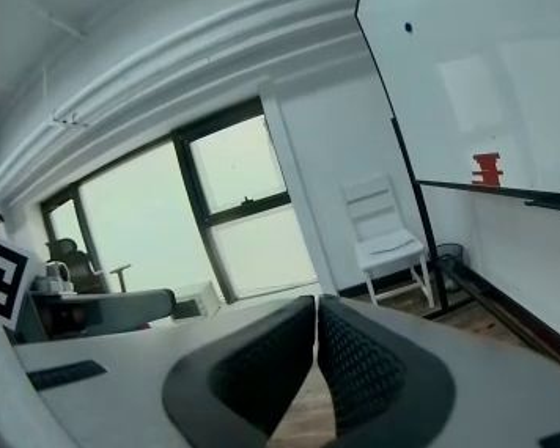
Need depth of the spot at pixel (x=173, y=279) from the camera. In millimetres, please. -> 2479 millimetres
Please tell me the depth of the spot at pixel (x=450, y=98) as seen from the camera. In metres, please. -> 0.480 metres
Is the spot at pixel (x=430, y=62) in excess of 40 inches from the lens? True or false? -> false
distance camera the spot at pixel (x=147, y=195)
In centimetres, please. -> 235.6 centimetres
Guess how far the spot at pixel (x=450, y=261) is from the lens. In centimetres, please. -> 137.7 centimetres
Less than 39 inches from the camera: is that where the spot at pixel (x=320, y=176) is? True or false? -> false
